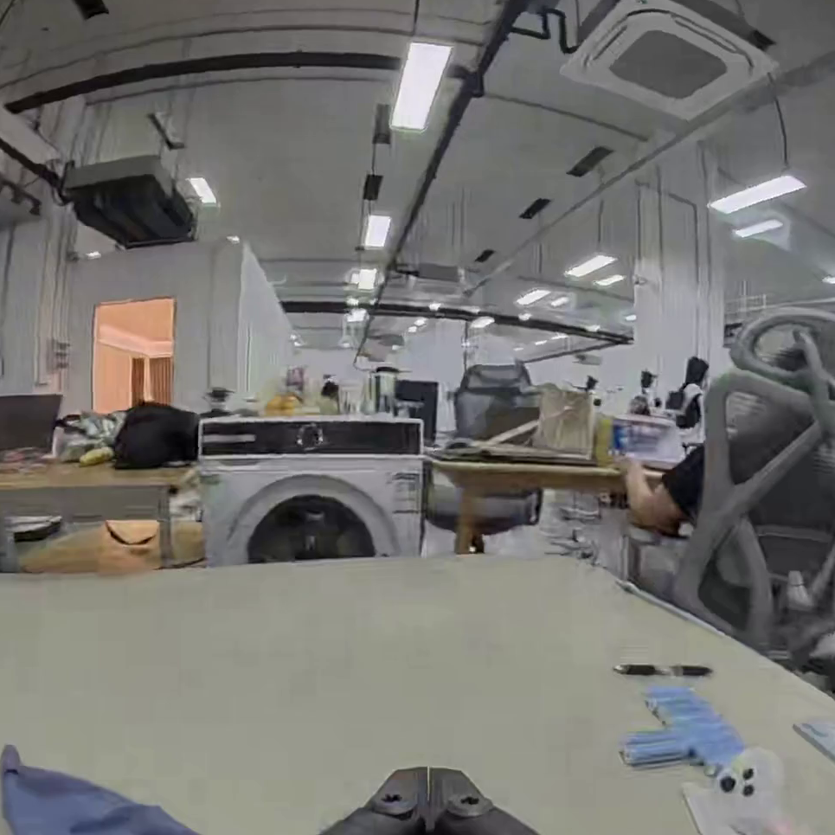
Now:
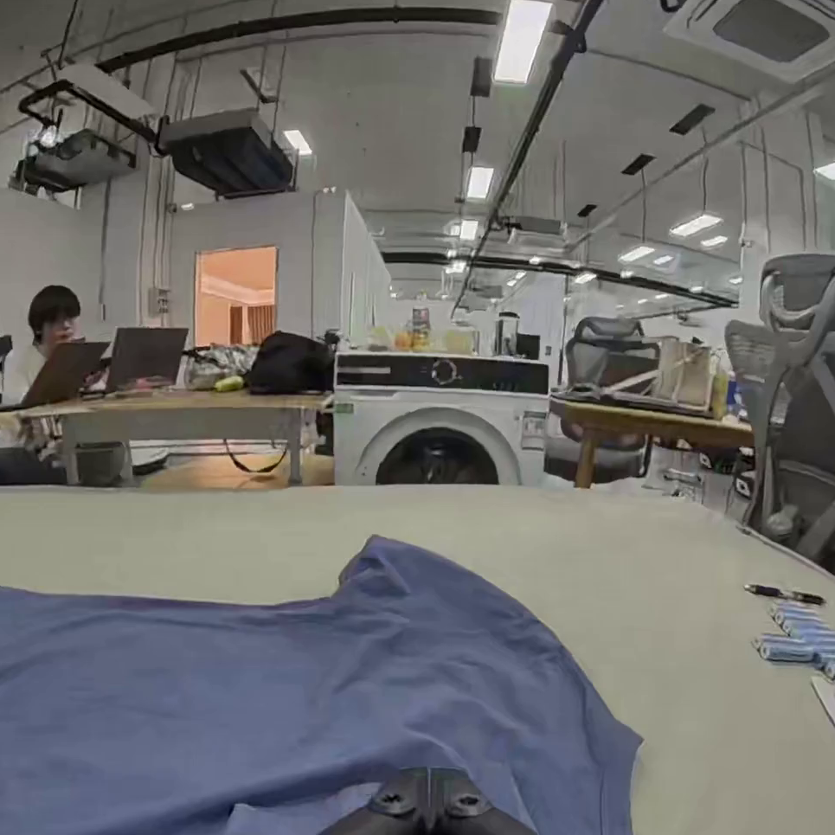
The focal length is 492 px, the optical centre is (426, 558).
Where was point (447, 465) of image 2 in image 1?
[328, 529]
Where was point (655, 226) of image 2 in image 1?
[551, 268]
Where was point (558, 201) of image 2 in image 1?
[456, 246]
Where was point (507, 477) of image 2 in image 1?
[382, 542]
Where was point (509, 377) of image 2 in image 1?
[378, 439]
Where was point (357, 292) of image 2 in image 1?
[254, 344]
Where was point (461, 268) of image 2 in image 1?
[362, 316]
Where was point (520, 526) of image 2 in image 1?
[373, 611]
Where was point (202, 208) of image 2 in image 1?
[102, 257]
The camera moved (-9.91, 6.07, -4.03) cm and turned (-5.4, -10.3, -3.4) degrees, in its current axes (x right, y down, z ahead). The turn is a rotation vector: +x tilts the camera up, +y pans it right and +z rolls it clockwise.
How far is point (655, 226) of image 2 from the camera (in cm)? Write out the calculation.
In image 1: (551, 268)
Lens distortion: too large to triangulate
Depth ≈ 646.3 cm
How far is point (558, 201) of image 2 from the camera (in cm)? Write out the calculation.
In image 1: (456, 246)
Lens distortion: too large to triangulate
Depth ≈ 665.7 cm
